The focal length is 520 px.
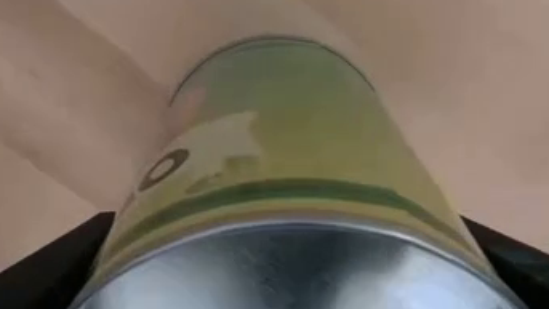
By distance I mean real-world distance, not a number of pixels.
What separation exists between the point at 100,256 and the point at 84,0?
9.4cm

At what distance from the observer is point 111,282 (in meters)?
0.064

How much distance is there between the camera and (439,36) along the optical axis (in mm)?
145

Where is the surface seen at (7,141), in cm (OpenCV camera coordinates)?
(-8.5, -0.4, 15.8)

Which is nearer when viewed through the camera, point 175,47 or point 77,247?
point 77,247

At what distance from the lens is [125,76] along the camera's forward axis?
150mm

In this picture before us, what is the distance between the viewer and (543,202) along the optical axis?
0.538 ft

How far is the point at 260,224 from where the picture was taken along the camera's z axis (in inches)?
2.53

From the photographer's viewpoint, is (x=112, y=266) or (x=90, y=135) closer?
(x=112, y=266)

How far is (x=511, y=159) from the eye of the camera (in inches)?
6.25

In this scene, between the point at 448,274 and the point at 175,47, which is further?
the point at 175,47

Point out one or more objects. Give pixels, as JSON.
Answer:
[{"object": "held can", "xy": [280, 269]}]

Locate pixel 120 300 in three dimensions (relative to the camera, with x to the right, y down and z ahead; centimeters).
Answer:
(-2.0, 1.9, 6.6)

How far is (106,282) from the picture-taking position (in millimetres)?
64

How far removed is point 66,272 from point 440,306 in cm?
5.3

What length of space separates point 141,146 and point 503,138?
0.351 ft

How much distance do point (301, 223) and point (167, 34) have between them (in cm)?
9.7

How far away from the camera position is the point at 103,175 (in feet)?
0.534
